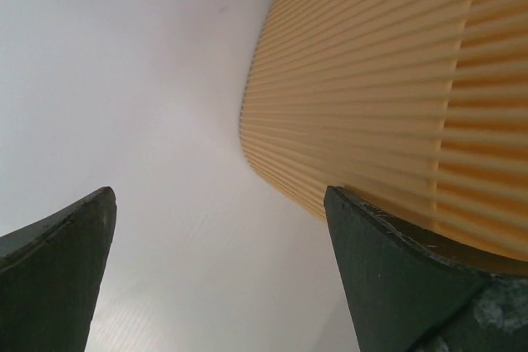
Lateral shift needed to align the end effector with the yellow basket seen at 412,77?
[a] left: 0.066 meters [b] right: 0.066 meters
b
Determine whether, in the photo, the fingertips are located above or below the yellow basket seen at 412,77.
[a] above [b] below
b
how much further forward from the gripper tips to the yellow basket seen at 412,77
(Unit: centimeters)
1.6 centimeters.
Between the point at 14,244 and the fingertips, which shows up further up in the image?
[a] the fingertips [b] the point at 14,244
a
